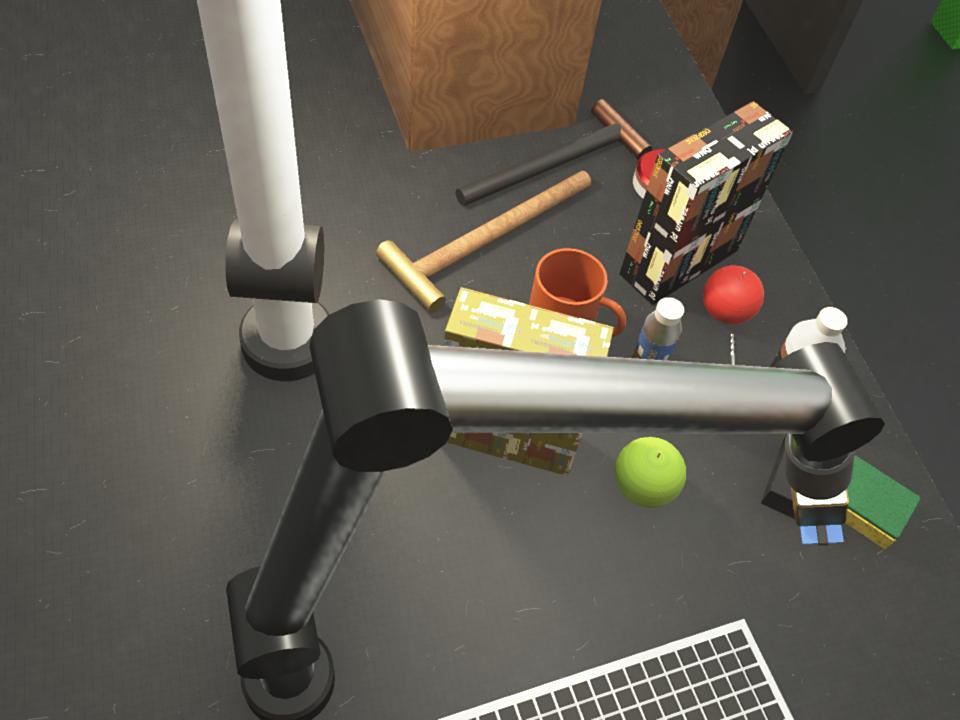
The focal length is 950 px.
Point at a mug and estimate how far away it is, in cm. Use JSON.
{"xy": [573, 285], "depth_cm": 118.2}
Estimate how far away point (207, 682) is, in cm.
90.9
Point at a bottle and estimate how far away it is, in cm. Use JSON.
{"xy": [660, 331], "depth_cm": 108.6}
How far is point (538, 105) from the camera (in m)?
1.34
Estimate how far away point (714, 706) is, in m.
0.92
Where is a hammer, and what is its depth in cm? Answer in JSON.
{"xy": [560, 155], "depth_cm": 132.2}
